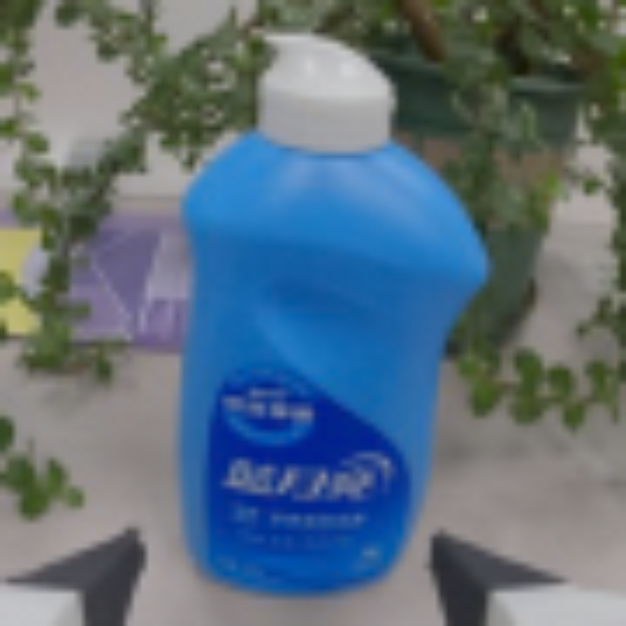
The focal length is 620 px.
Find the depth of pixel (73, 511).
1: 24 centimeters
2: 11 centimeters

1

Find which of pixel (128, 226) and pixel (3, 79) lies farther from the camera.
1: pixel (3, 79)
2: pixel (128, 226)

2

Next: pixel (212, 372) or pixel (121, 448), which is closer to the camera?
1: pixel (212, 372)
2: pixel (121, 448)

1

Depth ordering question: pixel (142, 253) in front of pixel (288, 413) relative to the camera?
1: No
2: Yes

1

